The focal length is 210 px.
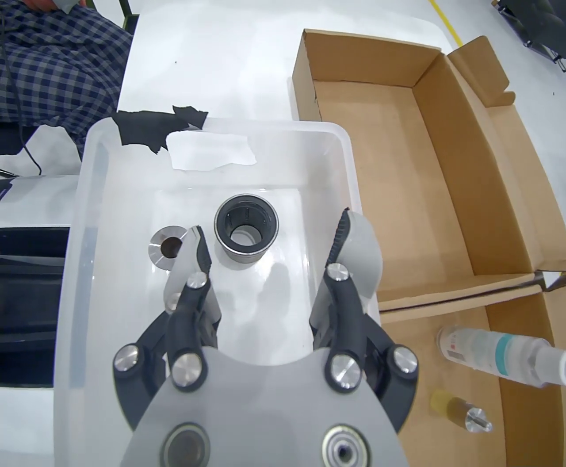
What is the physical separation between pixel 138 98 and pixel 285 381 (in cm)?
35.1

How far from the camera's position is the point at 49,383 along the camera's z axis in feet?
1.17

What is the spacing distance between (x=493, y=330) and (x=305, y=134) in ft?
1.08

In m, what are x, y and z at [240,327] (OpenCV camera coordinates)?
(-0.034, 0.103, 0.213)

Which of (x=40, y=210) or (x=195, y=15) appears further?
(x=40, y=210)

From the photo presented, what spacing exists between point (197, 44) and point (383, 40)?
0.873 feet

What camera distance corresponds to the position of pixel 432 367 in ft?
0.72

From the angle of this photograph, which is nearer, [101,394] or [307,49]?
[101,394]

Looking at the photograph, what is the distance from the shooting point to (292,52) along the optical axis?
0.32 m

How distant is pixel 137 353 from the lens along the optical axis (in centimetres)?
6.8

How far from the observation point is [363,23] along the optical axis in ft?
1.21

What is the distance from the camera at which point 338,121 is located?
29.3cm

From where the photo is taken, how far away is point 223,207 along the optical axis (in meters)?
0.17

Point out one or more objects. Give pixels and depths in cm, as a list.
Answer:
- tub [212, 132]: 16.3 cm
- disc [166, 247]: 17.9 cm

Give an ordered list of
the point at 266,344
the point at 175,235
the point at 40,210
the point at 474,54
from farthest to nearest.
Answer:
the point at 40,210 > the point at 474,54 > the point at 266,344 > the point at 175,235

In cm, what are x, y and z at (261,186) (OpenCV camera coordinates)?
(-1.5, -4.7, 25.2)

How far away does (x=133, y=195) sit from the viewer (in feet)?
0.74

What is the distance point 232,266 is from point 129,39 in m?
0.53
